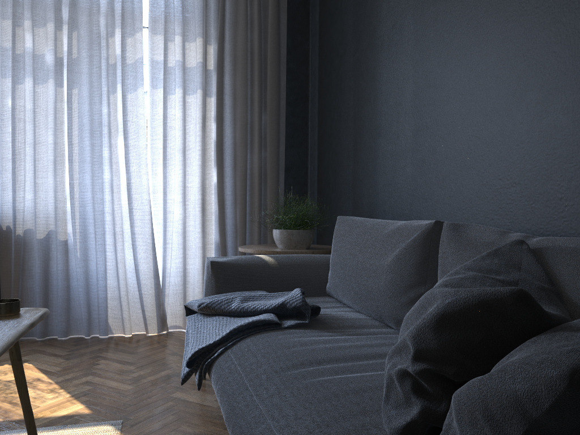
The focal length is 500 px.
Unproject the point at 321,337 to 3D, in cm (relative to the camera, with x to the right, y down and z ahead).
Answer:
(10, 36, 160)

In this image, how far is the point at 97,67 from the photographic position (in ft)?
10.4

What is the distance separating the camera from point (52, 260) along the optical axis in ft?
10.5

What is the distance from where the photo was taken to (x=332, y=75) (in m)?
3.32

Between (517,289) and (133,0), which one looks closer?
(517,289)

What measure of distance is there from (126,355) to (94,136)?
1385 mm

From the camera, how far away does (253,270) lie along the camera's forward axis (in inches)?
91.8

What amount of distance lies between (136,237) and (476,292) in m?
2.80

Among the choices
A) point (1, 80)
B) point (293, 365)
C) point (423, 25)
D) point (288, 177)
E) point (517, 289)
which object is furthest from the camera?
point (288, 177)

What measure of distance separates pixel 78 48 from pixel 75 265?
137 centimetres

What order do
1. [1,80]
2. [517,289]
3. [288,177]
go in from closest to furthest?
[517,289] → [1,80] → [288,177]

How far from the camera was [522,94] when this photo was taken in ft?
5.32

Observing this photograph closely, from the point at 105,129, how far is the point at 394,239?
226 centimetres

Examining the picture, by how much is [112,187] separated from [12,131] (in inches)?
26.3

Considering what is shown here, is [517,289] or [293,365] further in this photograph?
[293,365]

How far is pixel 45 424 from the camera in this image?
1903mm

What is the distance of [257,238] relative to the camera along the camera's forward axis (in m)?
3.49

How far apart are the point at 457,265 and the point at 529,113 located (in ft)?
2.06

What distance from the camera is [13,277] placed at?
310 cm

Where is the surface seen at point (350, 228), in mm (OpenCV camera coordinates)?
(260, 13, 2168)

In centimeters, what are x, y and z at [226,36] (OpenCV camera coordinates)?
(-43, -129, 343)

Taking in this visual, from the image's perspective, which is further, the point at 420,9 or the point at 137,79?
the point at 137,79

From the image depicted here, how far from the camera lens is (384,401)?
940 mm
